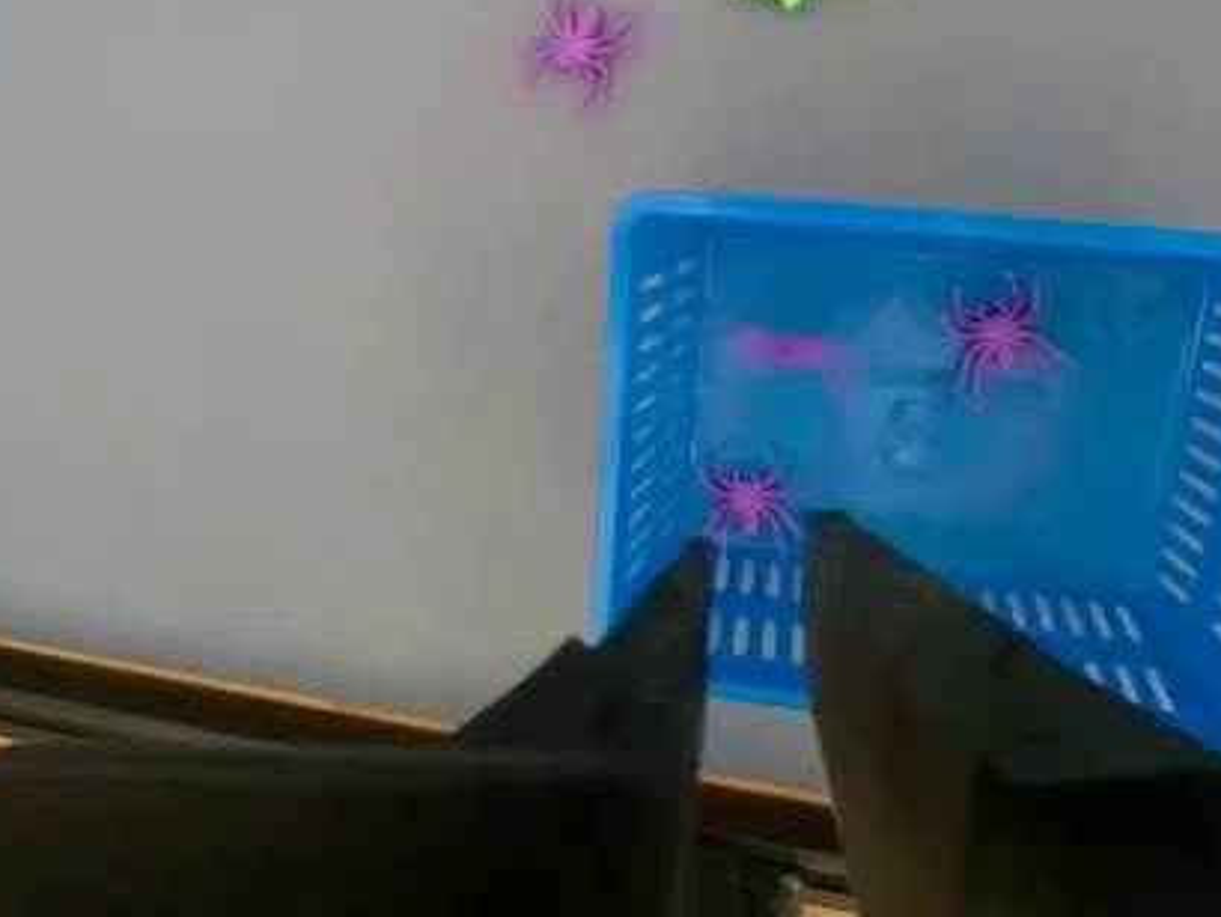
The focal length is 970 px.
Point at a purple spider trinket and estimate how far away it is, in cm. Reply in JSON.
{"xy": [746, 495], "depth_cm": 26.5}
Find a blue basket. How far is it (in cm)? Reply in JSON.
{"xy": [1124, 483], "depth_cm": 25.1}
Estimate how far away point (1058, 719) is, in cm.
6.1
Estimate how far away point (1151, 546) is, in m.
0.252
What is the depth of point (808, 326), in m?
0.251
